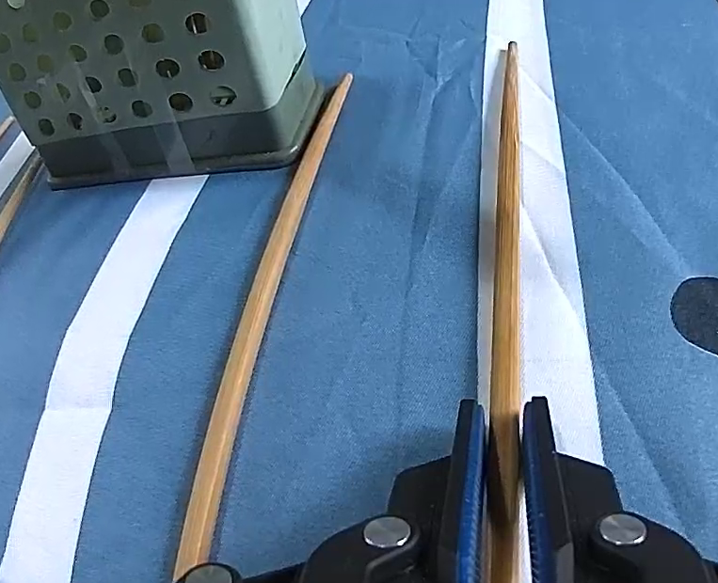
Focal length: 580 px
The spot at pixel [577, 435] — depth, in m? about 0.123 m
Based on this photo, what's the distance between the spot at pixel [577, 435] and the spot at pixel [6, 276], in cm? about 21.9 cm
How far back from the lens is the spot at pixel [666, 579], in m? about 0.061 m
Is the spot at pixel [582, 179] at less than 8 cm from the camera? no
